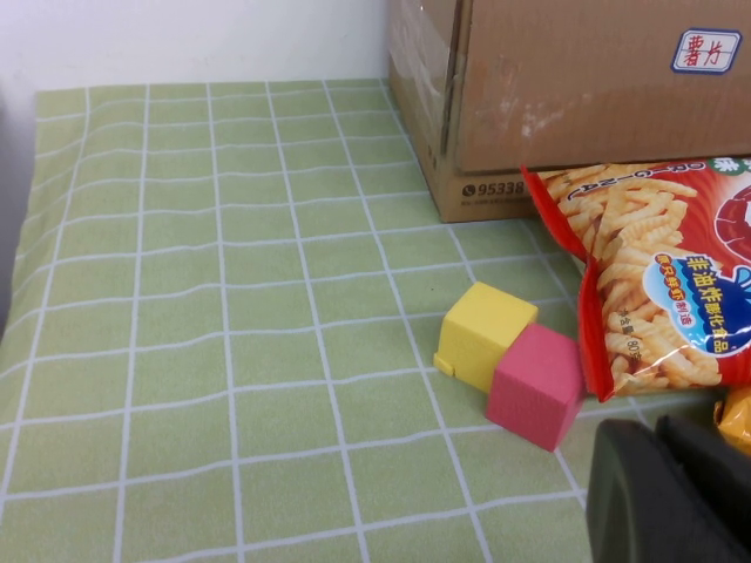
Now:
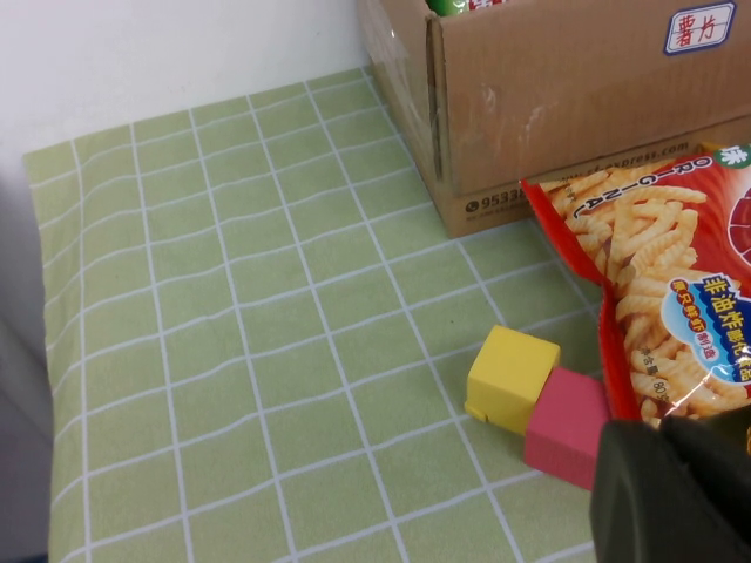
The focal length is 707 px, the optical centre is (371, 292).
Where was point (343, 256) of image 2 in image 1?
[334, 220]
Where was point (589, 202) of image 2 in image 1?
[584, 187]
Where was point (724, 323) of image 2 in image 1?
[703, 296]
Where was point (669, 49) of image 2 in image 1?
[676, 66]
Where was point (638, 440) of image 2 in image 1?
on the gripper
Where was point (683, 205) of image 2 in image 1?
[674, 197]
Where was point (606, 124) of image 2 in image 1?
[608, 130]
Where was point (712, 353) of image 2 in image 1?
[689, 321]
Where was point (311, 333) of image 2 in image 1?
[290, 277]
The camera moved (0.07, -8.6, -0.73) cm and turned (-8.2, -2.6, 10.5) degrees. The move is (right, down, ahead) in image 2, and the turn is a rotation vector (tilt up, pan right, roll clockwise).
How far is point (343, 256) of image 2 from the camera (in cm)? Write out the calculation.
Same point in image 1: (334, 220)
Lens distortion: small
Corrected for the turn = (334, 220) rotated by (8.2, 2.6, -10.5) degrees = (343, 122)
Shift in y = 122 - 256 = -134 px
Pixels from centre = 122 - 292 = -170 px
Depth = (focal length * move down - pixels from centre * move ahead) / shift = (707 * (-8.6) - (-170) * (-0.73)) / (-134) = (-6080.2 - 124.1) / (-134) = -6204.3 / (-134) = 46.3 cm
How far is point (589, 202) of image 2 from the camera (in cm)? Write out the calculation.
Same point in image 1: (584, 187)
Lens distortion: small
Corrected for the turn = (584, 187) rotated by (8.2, 2.6, -10.5) degrees = (594, 36)
Shift in y = 36 - 202 = -166 px
Pixels from centre = 36 - 292 = -256 px
Depth = (focal length * move down - pixels from centre * move ahead) / shift = (707 * (-8.6) - (-256) * (-0.73)) / (-166) = (-6080.2 - 186.88) / (-166) = -6267.08 / (-166) = 37.8 cm
